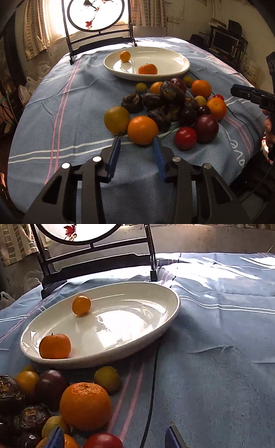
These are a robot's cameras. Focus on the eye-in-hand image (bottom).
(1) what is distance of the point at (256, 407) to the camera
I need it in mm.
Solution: 164 mm.
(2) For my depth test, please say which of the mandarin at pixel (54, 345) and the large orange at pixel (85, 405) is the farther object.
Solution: The mandarin.
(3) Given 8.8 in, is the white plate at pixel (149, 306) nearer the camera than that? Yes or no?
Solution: No.
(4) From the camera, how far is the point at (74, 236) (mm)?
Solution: 586 mm.
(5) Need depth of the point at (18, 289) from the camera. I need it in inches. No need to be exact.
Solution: 59 in.
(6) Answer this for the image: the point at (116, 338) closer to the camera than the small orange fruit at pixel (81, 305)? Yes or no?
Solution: Yes.
